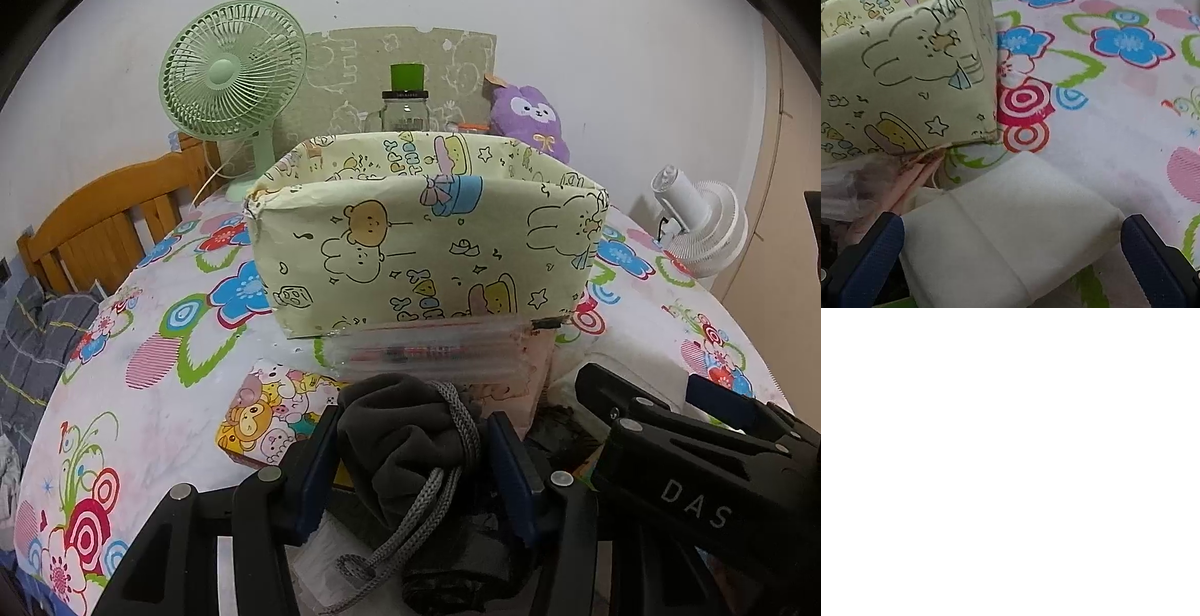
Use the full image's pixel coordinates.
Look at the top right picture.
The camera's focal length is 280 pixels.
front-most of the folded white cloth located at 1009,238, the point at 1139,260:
the point at 1139,260
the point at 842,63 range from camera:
4.9 inches
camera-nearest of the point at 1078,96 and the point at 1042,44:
the point at 1078,96
